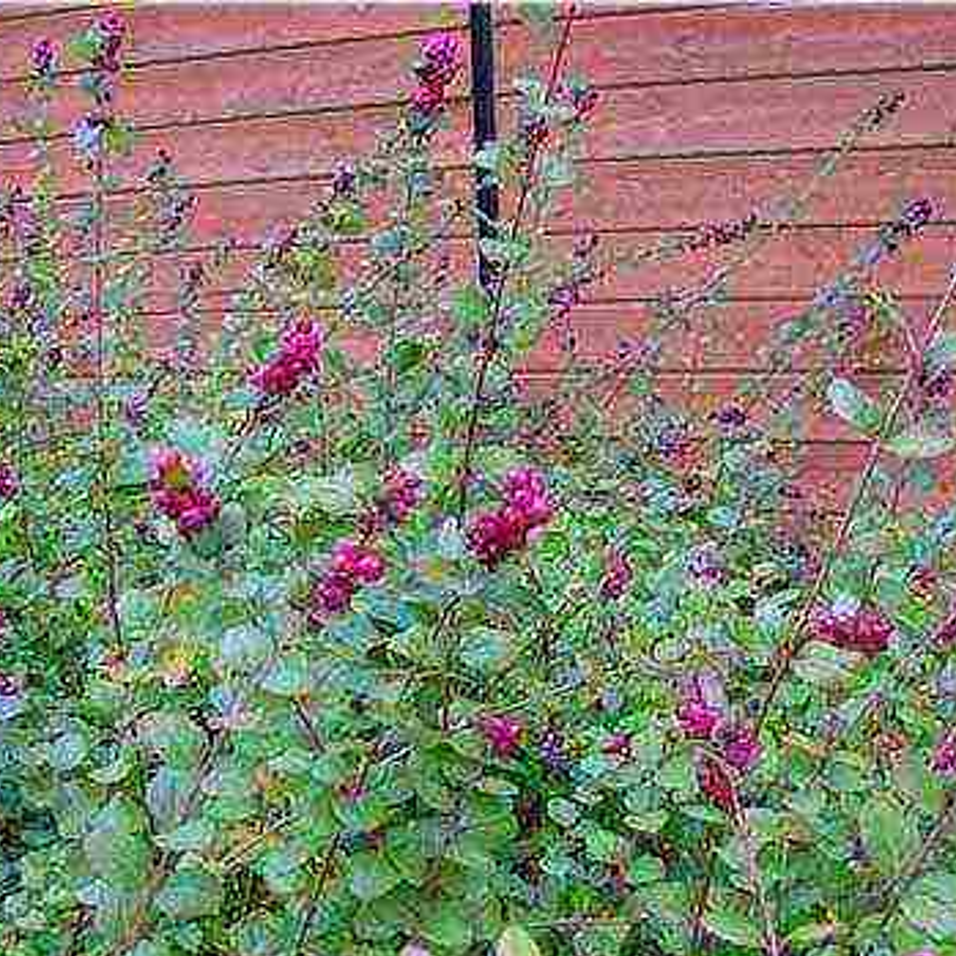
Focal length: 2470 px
length estimate for the pink berry cluster at pixel column 721, row 740 - 6.1 cm
the pink berry cluster at pixel column 721, row 740 grasp width - 3.1 cm
the thin stem at pixel column 102, row 409 camera depth - 168.5 cm
